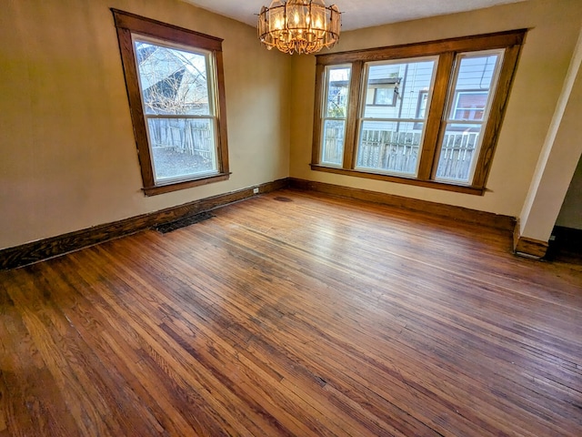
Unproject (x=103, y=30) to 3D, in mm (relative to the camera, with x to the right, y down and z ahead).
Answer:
(-1921, -1921, 2723)

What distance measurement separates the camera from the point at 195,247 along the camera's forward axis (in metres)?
3.06

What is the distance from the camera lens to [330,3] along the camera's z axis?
10.4ft

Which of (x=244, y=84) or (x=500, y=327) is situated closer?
(x=500, y=327)

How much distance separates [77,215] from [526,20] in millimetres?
5581

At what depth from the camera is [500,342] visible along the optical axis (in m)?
1.84

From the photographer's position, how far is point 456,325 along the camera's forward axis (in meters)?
1.99

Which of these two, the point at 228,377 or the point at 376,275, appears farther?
the point at 376,275

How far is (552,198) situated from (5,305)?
16.8ft

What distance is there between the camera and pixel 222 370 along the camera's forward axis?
159 cm

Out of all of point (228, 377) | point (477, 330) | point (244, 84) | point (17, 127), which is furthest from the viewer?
point (244, 84)

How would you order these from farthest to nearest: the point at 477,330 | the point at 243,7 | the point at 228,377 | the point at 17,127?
the point at 243,7 > the point at 17,127 > the point at 477,330 > the point at 228,377

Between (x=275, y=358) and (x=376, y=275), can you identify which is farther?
(x=376, y=275)

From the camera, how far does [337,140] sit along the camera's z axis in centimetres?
499

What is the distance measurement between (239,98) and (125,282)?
10.4ft

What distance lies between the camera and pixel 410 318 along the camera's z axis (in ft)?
6.72

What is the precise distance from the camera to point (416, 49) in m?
3.84

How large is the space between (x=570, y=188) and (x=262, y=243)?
388cm

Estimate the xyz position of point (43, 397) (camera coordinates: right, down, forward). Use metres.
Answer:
(-1.32, 0.95, 1.42)

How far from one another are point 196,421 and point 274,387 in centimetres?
42

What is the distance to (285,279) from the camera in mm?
2510

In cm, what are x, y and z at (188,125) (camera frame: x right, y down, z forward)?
(-143, -130, 371)

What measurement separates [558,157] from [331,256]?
250cm
